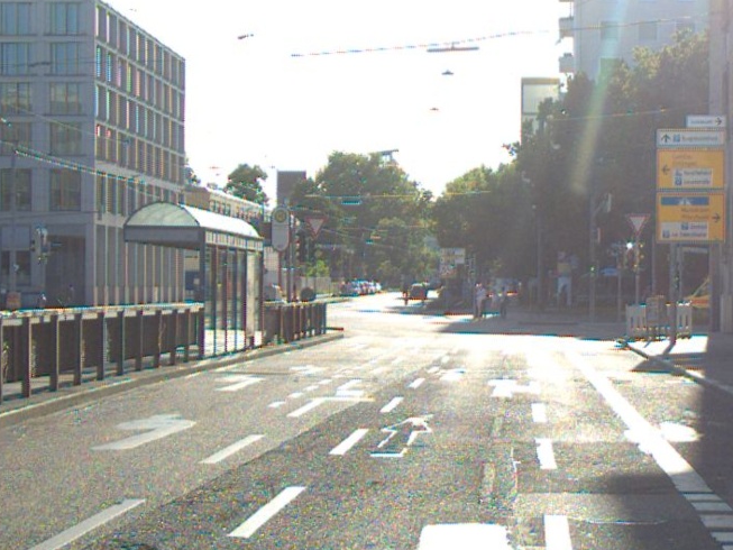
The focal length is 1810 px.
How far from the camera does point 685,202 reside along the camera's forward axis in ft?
173

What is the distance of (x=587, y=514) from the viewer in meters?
12.6

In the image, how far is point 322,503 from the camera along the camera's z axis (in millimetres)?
13227

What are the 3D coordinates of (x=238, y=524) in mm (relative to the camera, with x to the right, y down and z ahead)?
(-844, 1569, 12006)

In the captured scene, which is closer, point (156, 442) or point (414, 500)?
point (414, 500)

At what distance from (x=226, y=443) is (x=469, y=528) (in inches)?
278

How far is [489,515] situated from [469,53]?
4407 centimetres

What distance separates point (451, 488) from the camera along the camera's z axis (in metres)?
14.5

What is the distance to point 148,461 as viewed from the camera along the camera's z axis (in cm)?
1643

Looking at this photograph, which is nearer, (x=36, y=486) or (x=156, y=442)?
(x=36, y=486)

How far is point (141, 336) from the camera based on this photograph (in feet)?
99.7

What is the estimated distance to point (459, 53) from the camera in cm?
5590

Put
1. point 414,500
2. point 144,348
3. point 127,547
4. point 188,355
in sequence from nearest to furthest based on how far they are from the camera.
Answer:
point 127,547
point 414,500
point 144,348
point 188,355

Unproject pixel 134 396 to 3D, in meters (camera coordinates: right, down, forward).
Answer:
(-3.36, 1.67, 26.41)

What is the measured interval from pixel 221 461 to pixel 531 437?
13.9ft

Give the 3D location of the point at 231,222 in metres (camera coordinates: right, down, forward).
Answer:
(-3.09, -1.15, 41.97)

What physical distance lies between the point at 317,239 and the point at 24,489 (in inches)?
2001

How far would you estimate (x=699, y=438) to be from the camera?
1978cm

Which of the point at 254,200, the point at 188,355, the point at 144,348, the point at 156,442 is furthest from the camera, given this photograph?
the point at 254,200

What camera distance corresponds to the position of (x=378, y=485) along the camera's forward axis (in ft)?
48.0

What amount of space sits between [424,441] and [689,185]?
35.3 m

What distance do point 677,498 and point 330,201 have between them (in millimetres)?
51817
